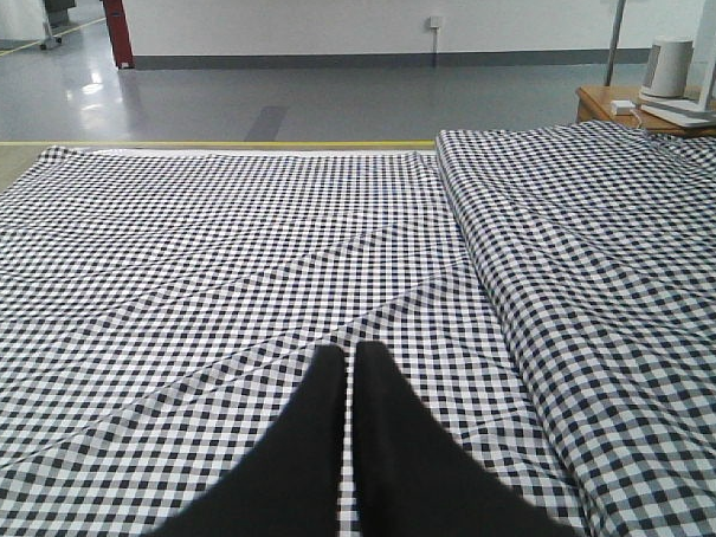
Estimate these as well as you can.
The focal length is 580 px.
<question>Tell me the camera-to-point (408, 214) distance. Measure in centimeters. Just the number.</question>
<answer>119.7</answer>
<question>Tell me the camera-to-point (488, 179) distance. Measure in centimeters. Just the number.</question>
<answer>117.3</answer>
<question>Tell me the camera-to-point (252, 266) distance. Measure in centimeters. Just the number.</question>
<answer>103.3</answer>
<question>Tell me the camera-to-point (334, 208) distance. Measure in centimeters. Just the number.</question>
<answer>123.2</answer>
